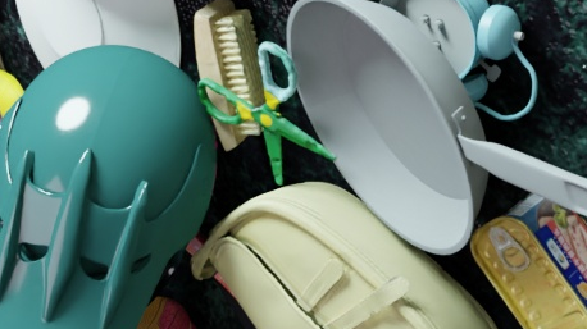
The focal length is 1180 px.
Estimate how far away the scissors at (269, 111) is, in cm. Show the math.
Opposite edges: (269, 41), (324, 157)
Real span across the view ≈ 9.7 cm
Apparent span = √((324 − 269)² + (157 − 41)²) = 128 px
Depth = focal length × real span ÷ apparent span = 1180 × 9.7 ÷ 128 = 89.4 cm
